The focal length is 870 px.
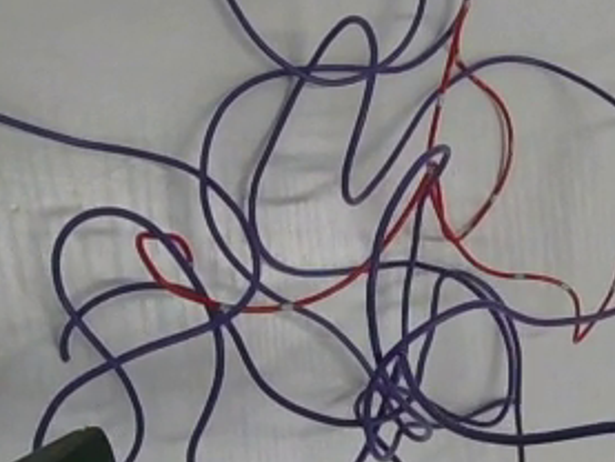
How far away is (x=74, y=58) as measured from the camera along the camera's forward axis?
0.724ft

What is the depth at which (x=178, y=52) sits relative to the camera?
0.231 meters

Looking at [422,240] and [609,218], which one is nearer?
[422,240]

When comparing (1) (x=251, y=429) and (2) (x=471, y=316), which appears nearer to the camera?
(1) (x=251, y=429)

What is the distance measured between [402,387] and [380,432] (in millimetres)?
15

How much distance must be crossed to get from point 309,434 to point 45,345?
76mm

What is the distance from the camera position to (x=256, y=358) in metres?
0.237

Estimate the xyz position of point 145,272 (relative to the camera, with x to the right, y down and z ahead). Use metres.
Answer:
(-0.041, 0.011, 0.226)

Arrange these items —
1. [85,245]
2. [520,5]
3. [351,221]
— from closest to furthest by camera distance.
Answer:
1. [85,245]
2. [351,221]
3. [520,5]

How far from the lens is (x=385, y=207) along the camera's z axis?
25.4cm

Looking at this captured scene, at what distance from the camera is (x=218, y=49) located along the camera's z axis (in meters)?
0.235

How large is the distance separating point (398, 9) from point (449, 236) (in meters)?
0.066

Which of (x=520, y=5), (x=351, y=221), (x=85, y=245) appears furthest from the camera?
(x=520, y=5)

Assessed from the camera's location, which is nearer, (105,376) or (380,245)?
(105,376)

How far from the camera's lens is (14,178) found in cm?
21.4

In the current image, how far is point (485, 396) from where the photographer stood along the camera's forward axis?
26.7cm

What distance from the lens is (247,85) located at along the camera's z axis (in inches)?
9.37

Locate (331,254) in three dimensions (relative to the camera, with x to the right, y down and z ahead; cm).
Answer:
(0.7, 0.7, 24.7)

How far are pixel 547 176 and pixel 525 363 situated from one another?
60 millimetres

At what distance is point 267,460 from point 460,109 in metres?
0.118

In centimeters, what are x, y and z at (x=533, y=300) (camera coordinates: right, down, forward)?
(7.3, 2.2, 27.5)

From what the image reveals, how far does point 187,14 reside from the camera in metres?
0.232
